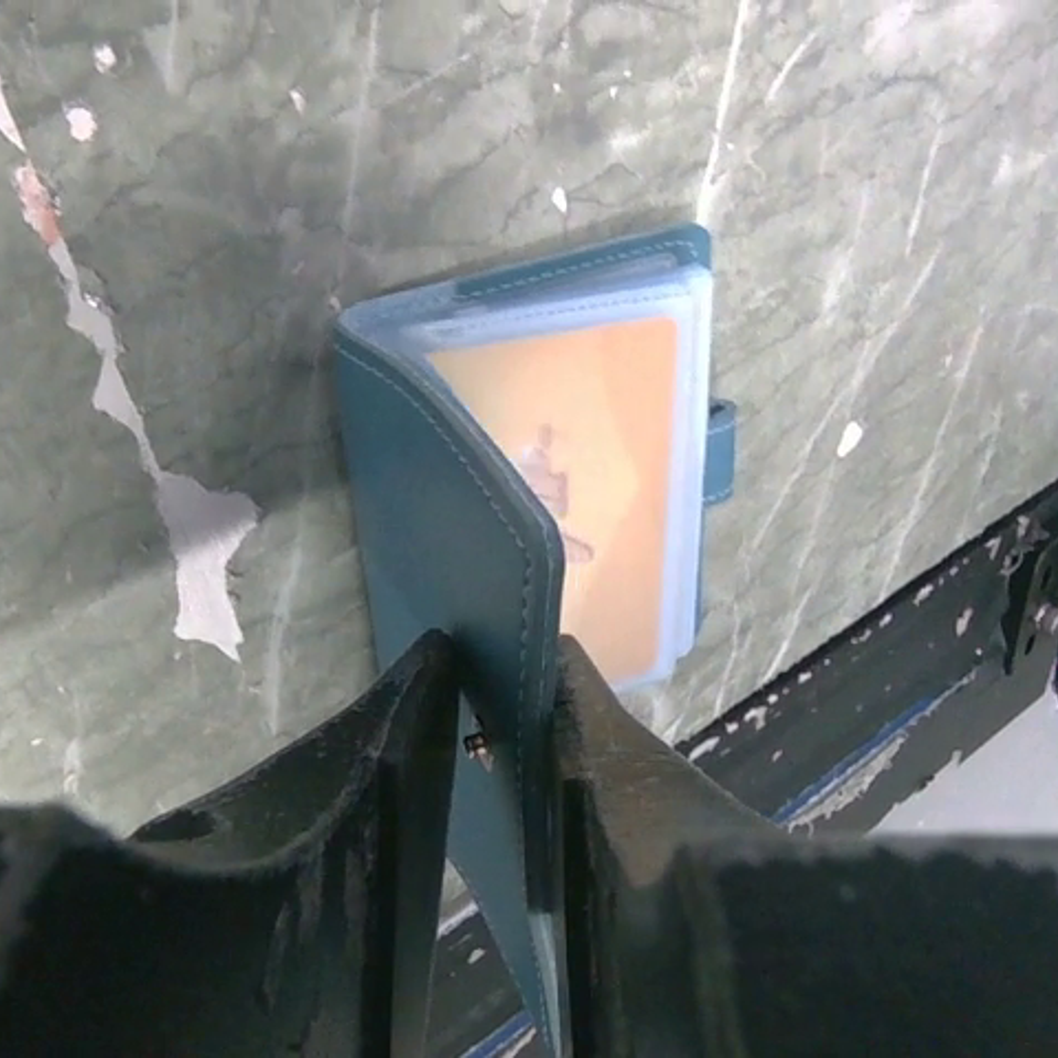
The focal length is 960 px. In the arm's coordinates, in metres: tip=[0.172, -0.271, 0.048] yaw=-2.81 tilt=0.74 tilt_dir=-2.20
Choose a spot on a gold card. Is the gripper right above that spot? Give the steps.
Gold card: pixel (569, 395)
Going straight down, the gripper lands at: (400, 565)
Error right in the picture ≈ 0.035 m
Error up in the picture ≈ 0.026 m
Picture right, in the arm's axes = (cos(yaw), sin(yaw)) = (cos(-2.81), sin(-2.81)) = (-0.946, -0.326)
Picture up, in the arm's axes = (-sin(yaw), cos(yaw)) = (0.326, -0.946)
Move = error right · picture right + error up · picture up = 0.035 · (-0.946, -0.326) + 0.026 · (0.326, -0.946) = (-0.025, -0.036) m
New position = tip + move = (0.172, -0.271) + (-0.025, -0.036) = (0.147, -0.307) m
Distance to move = √((-0.025)² + (-0.036)²) = 0.044 m
Lined up (within 0.02 m)? 0.044 ≥ 0.02, so no
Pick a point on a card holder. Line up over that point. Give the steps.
Card holder: pixel (483, 549)
Going straight down, the gripper lands at: (400, 565)
Error right in the picture ≈ -0.010 m (measured parallel to the ground, though from here the point appears right of the landing spot)
Error up in the picture ≈ 0.026 m
Picture right, in the arm's axes = (cos(yaw), sin(yaw)) = (cos(-2.81), sin(-2.81)) = (-0.946, -0.326)
Picture up, in the arm's axes = (-sin(yaw), cos(yaw)) = (0.326, -0.946)
Move = error right · picture right + error up · picture up = -0.010 · (-0.946, -0.326) + 0.026 · (0.326, -0.946) = (0.018, -0.021) m
New position = tip + move = (0.172, -0.271) + (0.018, -0.021) = (0.190, -0.292) m
Distance to move = √(0.018² + (-0.021)²) = 0.028 m
Already lined up (within 0.02 m)? 0.028 ≥ 0.02, so no
